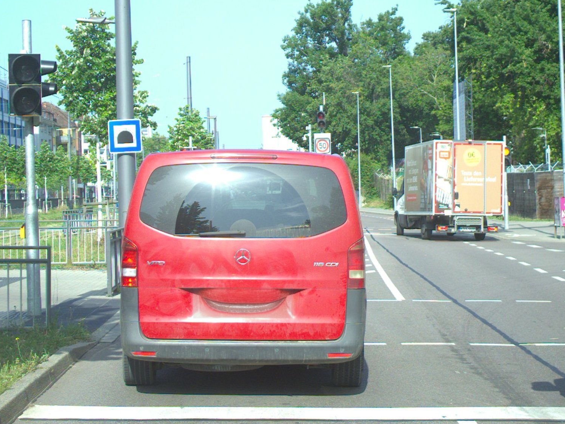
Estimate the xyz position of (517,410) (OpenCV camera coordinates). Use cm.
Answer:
(169, 142, 935)

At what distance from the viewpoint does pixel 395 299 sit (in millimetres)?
18542

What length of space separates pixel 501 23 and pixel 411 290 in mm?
58590

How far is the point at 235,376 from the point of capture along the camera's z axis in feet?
30.4

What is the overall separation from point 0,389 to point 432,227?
32.2 m

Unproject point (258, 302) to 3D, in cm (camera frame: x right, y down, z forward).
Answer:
(-17, 63, 916)

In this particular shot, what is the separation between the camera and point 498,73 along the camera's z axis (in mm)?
75625

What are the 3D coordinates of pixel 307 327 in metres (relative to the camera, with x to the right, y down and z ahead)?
(0.18, 0.80, 9.08)

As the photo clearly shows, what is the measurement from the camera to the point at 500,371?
11241 mm

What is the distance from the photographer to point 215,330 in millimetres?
9072

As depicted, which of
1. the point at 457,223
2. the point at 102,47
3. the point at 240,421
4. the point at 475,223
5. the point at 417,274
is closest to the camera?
the point at 240,421

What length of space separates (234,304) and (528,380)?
3.06 m

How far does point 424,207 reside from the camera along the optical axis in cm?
4141

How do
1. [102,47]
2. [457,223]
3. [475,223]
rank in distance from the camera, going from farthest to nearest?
1. [457,223]
2. [475,223]
3. [102,47]

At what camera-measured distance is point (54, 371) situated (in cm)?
1022

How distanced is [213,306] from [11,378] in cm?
194

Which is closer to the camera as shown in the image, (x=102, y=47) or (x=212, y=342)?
(x=212, y=342)

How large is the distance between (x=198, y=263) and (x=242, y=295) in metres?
0.39

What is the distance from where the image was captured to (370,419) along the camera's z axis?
8954mm

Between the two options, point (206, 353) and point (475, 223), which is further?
point (475, 223)

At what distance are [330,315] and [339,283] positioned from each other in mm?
231

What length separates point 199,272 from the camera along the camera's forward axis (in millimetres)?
9046

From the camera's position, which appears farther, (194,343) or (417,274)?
(417,274)
